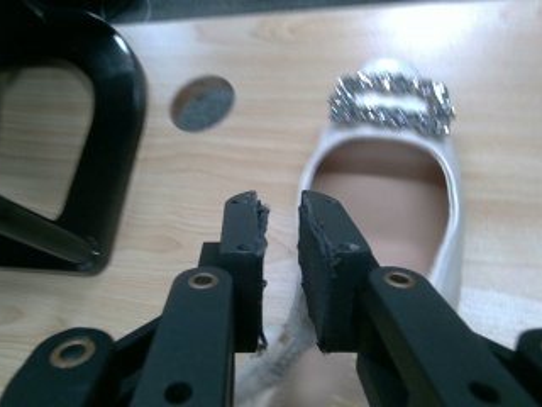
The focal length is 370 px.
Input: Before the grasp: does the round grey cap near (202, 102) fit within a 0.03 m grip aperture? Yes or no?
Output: no
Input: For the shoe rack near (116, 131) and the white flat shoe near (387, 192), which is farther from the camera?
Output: Looks like the shoe rack.
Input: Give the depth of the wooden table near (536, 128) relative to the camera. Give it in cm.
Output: Roughly 19.7 cm.
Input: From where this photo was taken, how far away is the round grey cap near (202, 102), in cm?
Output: Its depth is about 27.0 cm.
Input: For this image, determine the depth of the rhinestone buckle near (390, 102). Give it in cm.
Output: Depth: 18.8 cm.
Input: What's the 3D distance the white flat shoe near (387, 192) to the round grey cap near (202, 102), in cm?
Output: Somewhere around 14.6 cm.
